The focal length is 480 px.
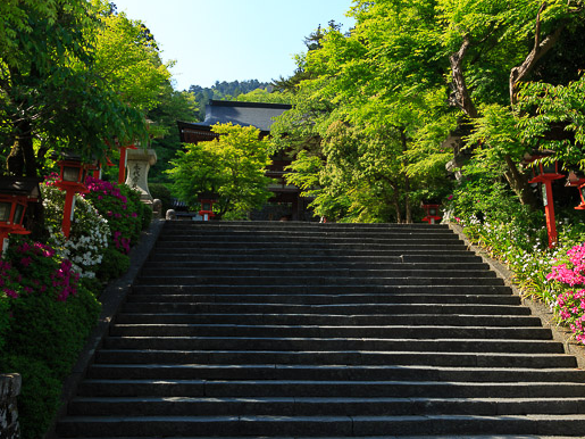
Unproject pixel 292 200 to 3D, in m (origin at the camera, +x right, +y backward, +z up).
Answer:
(0.02, -27.40, 1.11)

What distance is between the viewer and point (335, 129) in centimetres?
1571

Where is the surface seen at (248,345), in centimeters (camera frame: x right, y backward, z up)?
(-58, -649, -165)

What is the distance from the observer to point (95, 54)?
11.0 m

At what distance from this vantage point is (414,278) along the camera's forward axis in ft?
28.3

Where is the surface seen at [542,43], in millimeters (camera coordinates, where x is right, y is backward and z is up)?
(5627, -10456, 3953)

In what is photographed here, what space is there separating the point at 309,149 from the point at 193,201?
19.6ft

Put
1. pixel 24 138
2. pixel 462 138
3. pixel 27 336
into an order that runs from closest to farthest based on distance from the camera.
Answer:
1. pixel 27 336
2. pixel 24 138
3. pixel 462 138

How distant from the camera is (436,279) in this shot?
337 inches

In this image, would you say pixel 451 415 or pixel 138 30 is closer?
pixel 451 415

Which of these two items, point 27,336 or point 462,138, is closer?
point 27,336

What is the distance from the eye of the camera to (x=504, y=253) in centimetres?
910

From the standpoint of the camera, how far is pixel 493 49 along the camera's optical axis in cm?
1212

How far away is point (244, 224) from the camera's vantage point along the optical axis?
448 inches

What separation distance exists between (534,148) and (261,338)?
649cm

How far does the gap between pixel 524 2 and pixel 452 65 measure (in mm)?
1983

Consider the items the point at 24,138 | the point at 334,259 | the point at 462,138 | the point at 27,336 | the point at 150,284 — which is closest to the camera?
the point at 27,336

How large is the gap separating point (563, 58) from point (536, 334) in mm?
8770

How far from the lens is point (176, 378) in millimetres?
5781

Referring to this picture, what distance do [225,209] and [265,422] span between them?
13.7 metres

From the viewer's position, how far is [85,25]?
5.24 m

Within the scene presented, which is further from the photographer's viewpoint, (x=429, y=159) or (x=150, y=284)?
(x=429, y=159)

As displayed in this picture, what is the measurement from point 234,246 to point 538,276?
5.71 m
